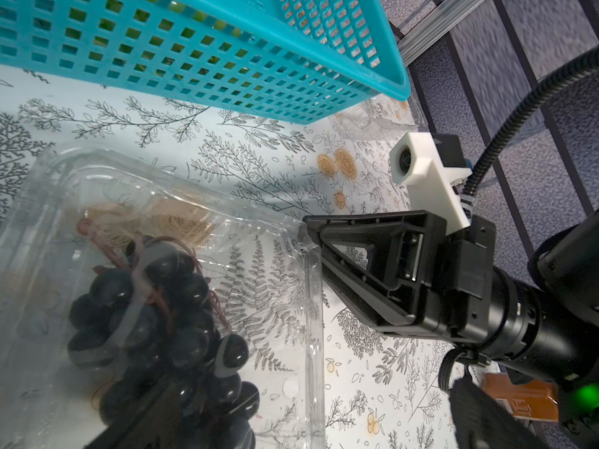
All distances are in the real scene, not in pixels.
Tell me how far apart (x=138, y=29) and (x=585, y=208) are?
0.61 metres

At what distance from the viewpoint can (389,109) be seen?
1.610 feet

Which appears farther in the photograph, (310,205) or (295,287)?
(310,205)

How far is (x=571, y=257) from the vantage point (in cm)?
15.8

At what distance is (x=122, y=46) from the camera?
0.15 meters

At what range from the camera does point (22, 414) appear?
12.1cm

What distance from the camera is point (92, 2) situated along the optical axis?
12.3 centimetres

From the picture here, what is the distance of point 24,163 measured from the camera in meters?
0.15

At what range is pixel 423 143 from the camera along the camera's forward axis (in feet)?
0.64

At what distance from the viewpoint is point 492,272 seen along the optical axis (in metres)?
0.15

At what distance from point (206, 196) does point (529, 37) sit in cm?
61.4

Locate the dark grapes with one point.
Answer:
[165, 313]

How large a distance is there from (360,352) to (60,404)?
0.22 metres

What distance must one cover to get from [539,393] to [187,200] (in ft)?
1.54

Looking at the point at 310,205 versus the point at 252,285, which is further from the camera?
the point at 310,205

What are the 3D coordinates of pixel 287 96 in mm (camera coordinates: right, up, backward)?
(-9, 99, -237)

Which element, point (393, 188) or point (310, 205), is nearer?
point (310, 205)

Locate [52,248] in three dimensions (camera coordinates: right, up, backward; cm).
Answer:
(-12.3, -1.1, -14.5)
